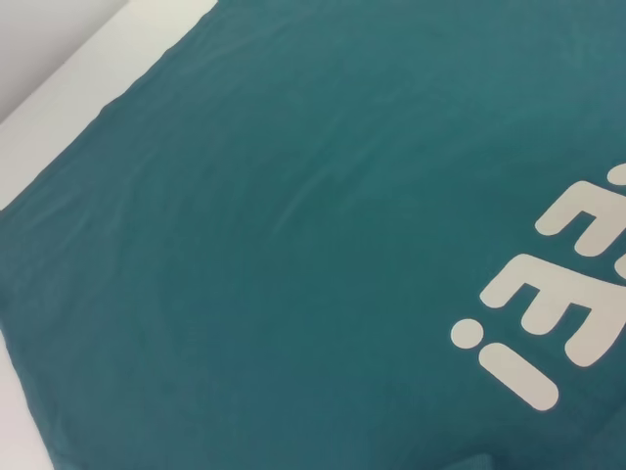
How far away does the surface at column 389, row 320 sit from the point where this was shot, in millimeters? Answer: 270 mm
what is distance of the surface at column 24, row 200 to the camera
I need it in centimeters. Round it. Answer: 55 cm
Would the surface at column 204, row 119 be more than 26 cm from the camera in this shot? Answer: yes
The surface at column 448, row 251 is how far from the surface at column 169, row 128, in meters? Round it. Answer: 0.30 m
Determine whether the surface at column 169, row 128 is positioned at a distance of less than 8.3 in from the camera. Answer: no
